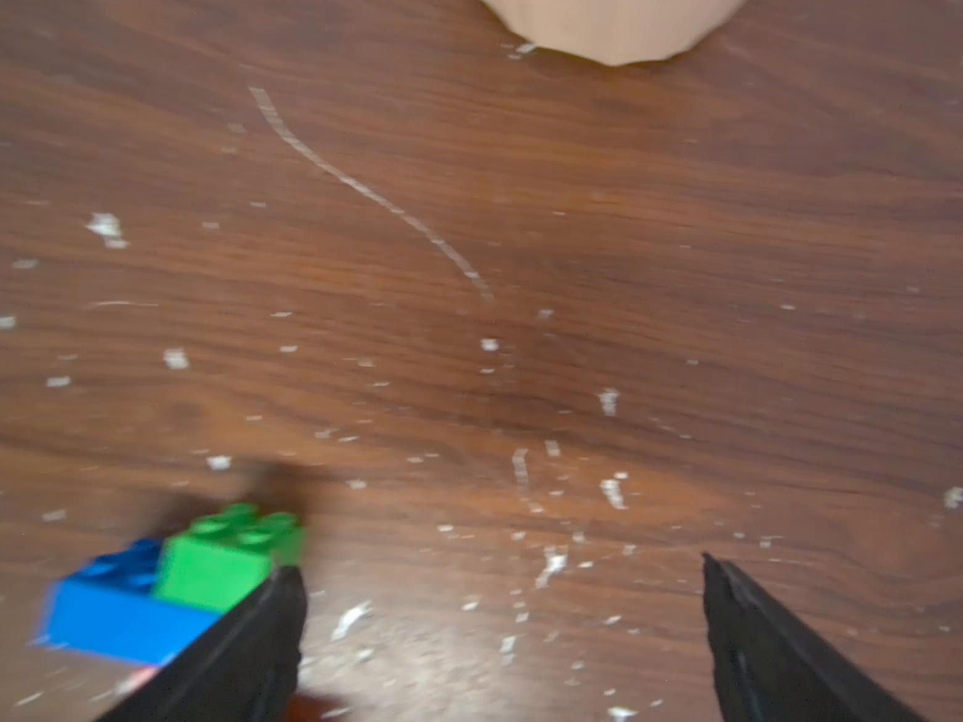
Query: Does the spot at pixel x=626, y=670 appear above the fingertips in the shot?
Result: No.
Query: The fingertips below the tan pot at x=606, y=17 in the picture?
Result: Yes.
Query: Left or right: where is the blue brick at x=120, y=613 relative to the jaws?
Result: left
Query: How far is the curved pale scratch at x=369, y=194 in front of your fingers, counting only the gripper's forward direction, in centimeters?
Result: 13.5
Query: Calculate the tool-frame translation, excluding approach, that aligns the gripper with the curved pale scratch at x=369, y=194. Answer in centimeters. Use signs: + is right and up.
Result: -5.7, 6.5
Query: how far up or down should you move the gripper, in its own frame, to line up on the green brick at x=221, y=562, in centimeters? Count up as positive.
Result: -3.4
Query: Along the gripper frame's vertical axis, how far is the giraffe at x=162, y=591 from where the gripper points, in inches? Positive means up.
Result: -1.6
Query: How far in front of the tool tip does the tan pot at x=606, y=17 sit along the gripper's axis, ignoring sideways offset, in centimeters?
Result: 14.3
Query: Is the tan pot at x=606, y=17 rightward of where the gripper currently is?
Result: Yes.
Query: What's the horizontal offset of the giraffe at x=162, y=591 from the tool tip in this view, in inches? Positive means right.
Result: -4.4
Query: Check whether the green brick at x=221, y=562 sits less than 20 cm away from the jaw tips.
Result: Yes.
